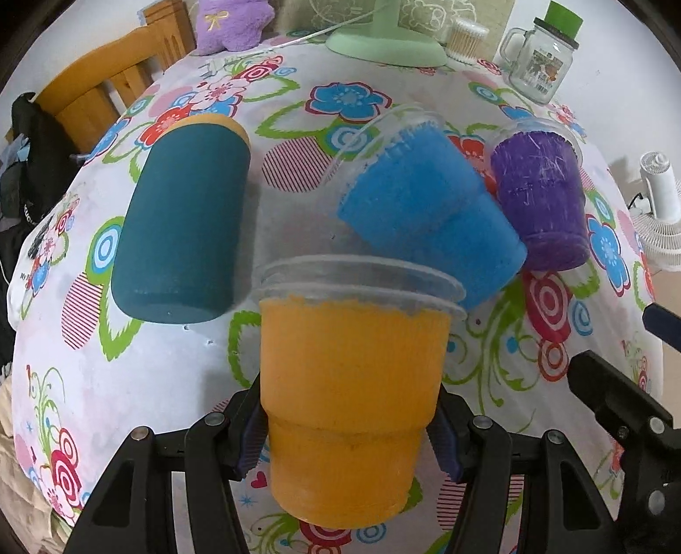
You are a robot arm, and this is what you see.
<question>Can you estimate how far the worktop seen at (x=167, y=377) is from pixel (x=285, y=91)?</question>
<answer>26.4 cm.</answer>
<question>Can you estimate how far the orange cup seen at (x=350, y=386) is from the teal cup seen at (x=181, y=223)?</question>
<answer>9.2 cm.</answer>
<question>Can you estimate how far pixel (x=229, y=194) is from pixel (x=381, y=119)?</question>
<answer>7.8 cm.</answer>
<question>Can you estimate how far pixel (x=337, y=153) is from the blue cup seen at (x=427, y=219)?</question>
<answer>11.5 cm.</answer>
